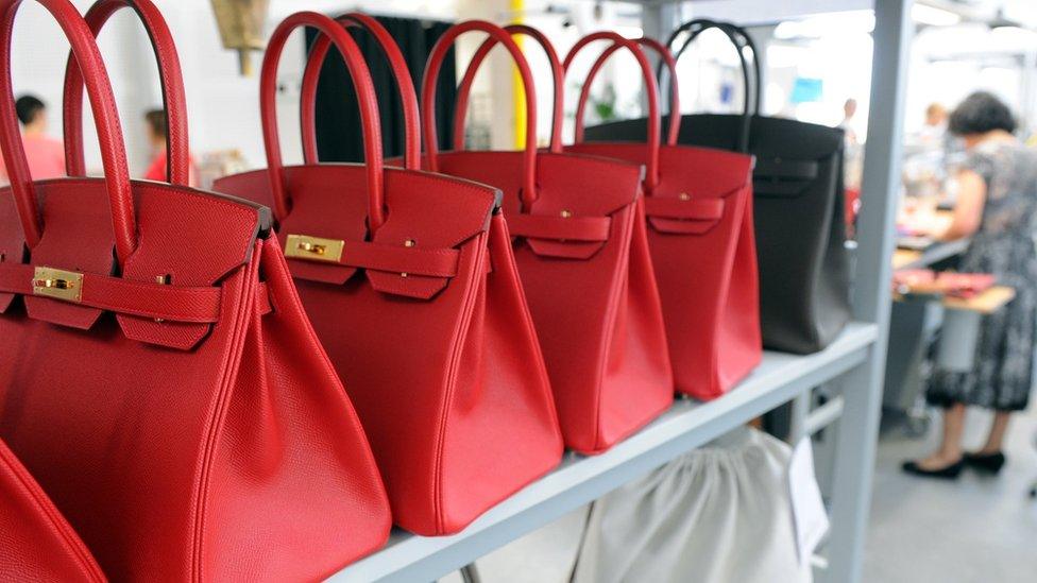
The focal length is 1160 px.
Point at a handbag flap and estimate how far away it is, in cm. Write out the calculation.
Position in the image: (393, 244)
Edges: (215, 187), (480, 232)
Apparent size = √((480 − 215)² + (232 − 187)²) = 269 px
Real size ≈ 21.3 cm
Distance from the camera = focal length × real size ÷ apparent size = 1160 × 21.3 ÷ 269 = 91.9 cm
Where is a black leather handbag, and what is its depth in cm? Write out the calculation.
Position in the image: (780, 205)
Edges: (697, 20), (834, 336)
Apparent size = √((834 − 697)² + (336 − 20)²) = 344 px
Real size ≈ 38.6 cm
Distance from the camera = focal length × real size ÷ apparent size = 1160 × 38.6 ÷ 344 = 130.2 cm
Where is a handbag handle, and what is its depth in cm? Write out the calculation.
Position in the image: (361, 99)
Edges: (298, 12), (372, 230)
Apparent size = √((372 − 298)² + (230 − 12)²) = 230 px
Real size ≈ 18.0 cm
Distance from the camera = focal length × real size ÷ apparent size = 1160 × 18.0 ÷ 230 = 90.8 cm
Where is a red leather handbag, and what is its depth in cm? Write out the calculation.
Position in the image: (412, 306)
Edges: (293, 17), (493, 501)
Apparent size = √((493 − 293)² + (501 − 17)²) = 524 px
Real size ≈ 41.8 cm
Distance from the camera = focal length × real size ÷ apparent size = 1160 × 41.8 ÷ 524 = 92.5 cm
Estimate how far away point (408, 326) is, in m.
0.916
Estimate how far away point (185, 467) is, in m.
0.779
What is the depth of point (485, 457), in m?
0.945
